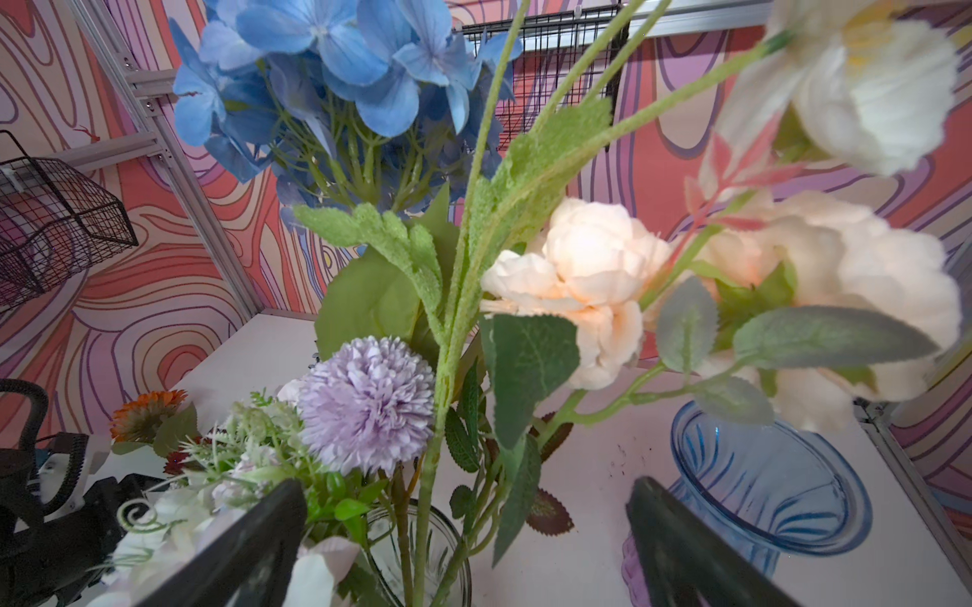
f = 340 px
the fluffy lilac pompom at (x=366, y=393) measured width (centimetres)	5.6
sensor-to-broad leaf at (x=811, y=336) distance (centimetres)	10.0
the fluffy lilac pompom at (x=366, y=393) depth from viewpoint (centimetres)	14.4
